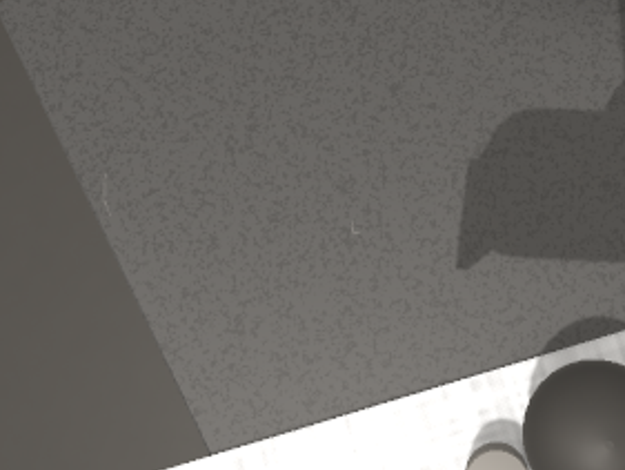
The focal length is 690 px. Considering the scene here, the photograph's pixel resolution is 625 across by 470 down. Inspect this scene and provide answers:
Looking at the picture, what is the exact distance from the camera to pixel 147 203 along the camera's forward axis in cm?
40.5

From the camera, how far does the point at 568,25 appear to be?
0.362 metres

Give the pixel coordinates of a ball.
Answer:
[599, 437]

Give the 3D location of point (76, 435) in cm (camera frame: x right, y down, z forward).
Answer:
(-37.8, 33.3, 128.3)

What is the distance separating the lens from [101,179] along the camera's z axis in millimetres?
414

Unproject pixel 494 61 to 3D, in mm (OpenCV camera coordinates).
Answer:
(100, -96, 369)

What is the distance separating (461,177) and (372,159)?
0.049 m

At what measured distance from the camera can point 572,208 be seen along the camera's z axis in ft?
1.133

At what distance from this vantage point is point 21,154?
1.400m

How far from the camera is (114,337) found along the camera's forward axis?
4.253ft

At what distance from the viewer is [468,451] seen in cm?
33.7

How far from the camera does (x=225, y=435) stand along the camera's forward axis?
37.3 cm
